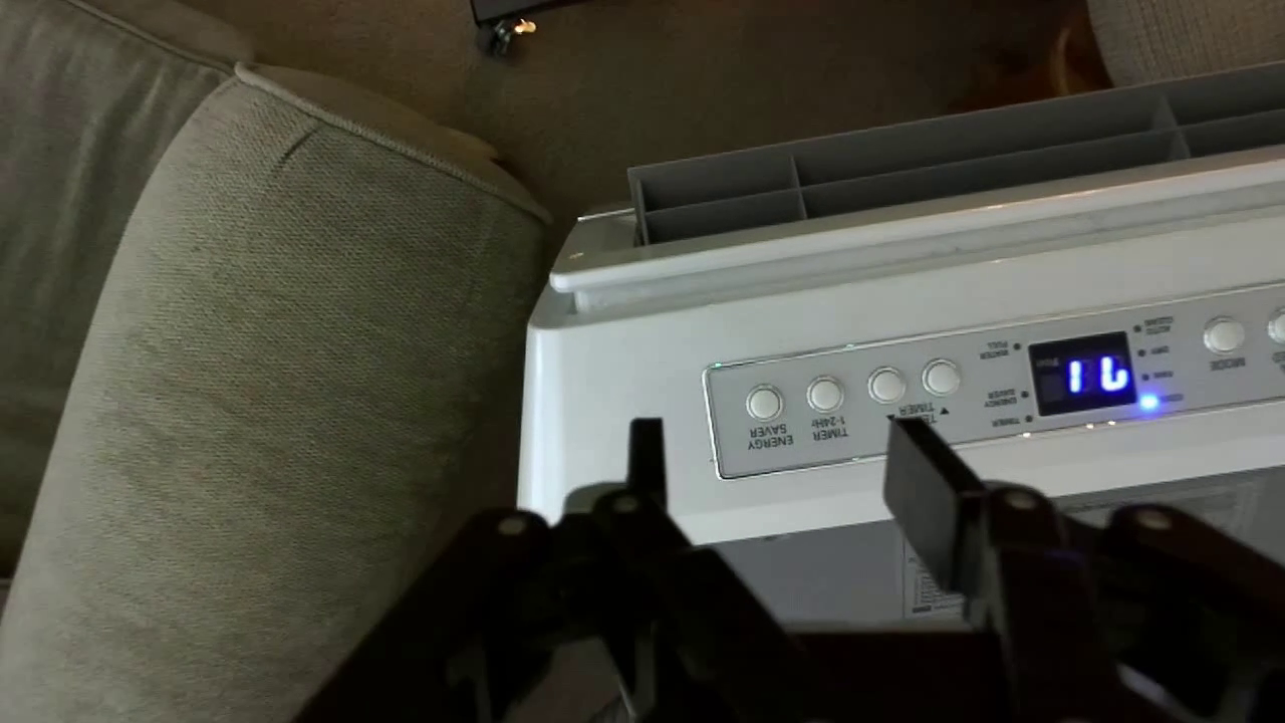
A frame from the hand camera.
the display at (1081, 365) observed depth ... 11.8 in.
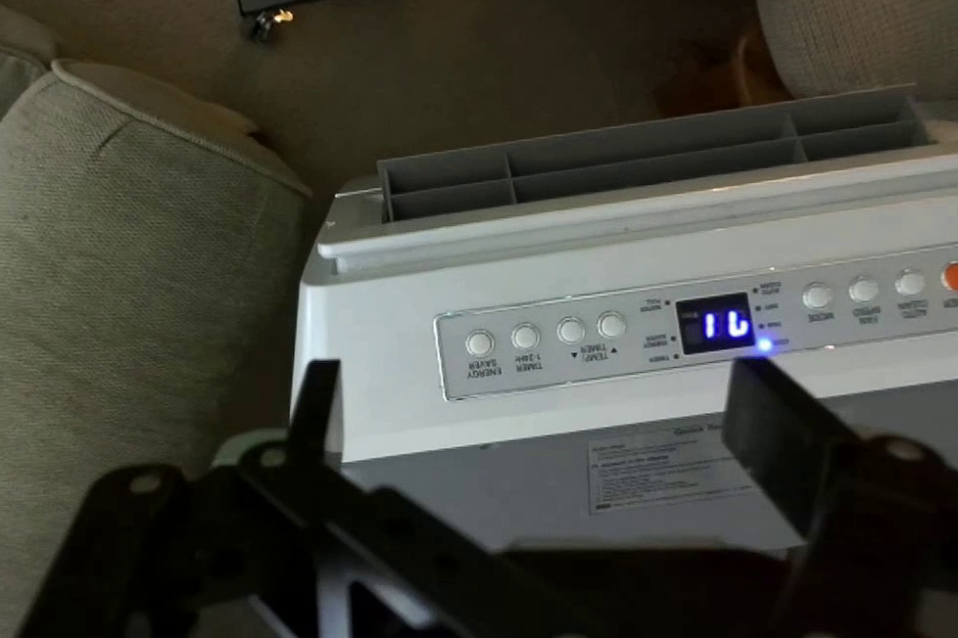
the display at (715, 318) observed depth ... 15.5 in.
